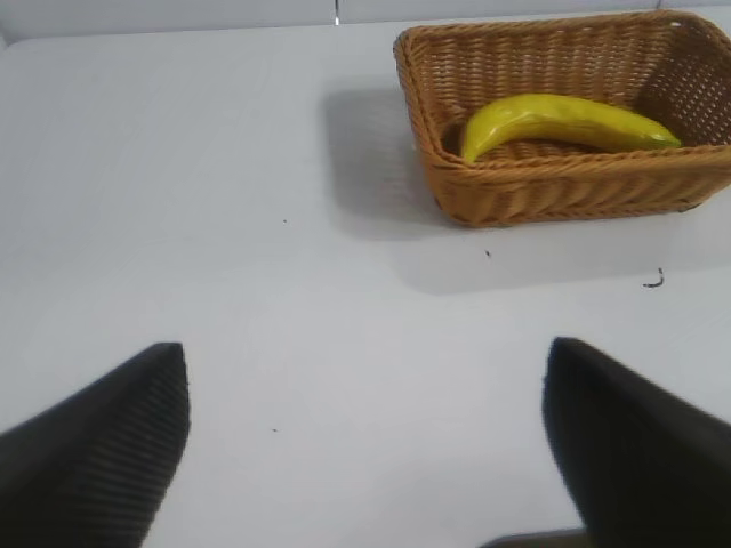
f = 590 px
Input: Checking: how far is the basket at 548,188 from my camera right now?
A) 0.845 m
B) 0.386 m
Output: B) 0.386 m
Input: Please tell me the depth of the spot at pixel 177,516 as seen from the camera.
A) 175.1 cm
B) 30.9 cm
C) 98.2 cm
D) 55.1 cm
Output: B) 30.9 cm
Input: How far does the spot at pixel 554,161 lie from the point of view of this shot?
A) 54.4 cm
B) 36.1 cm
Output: B) 36.1 cm
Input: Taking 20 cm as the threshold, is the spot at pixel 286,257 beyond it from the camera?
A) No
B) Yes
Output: B) Yes
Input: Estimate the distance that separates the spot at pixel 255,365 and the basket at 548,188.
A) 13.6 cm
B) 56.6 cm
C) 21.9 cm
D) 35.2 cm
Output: C) 21.9 cm
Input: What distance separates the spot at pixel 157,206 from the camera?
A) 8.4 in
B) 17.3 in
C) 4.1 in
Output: B) 17.3 in
